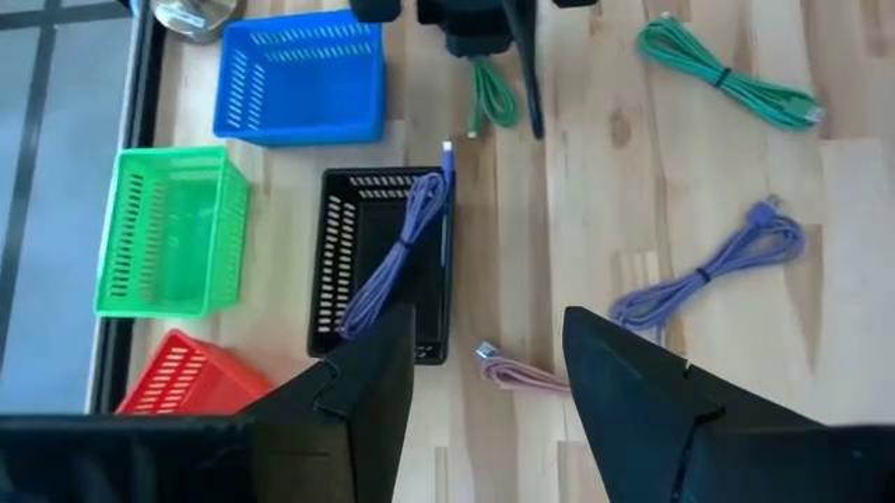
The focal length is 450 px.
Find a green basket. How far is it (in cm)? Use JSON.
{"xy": [172, 256], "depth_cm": 45.3}
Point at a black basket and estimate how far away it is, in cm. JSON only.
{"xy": [365, 193], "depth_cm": 41.3}
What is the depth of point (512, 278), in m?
0.397
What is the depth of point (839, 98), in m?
0.377
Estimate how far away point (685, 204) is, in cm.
38.3
